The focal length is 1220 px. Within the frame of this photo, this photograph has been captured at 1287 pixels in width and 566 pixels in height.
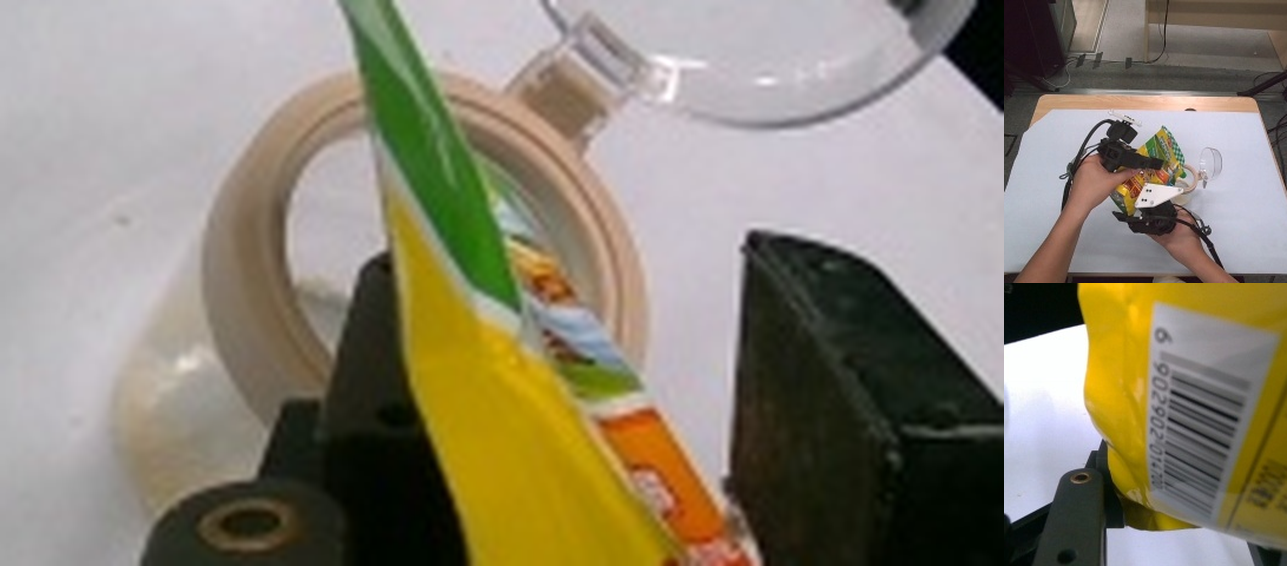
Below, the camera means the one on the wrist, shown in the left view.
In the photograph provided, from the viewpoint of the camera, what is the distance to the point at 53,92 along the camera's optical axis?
292 millimetres

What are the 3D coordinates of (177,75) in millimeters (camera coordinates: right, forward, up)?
(-83, 310, 52)

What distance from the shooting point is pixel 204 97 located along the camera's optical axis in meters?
0.311

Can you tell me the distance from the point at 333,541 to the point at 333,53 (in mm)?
277

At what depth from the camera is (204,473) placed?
0.886ft

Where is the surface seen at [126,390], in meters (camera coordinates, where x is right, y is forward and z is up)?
(-0.084, 0.270, -0.024)

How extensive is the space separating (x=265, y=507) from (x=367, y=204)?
248 millimetres

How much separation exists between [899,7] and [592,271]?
0.070m

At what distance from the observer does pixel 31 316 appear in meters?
0.266

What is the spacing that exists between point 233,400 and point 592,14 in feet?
0.408

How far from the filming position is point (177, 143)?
302 mm

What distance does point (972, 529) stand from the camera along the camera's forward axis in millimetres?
76

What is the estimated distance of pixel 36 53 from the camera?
29.4cm

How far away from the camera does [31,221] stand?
0.276m

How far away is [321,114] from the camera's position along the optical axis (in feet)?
0.691

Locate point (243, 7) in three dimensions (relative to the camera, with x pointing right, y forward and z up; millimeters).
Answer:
(-69, 328, 74)
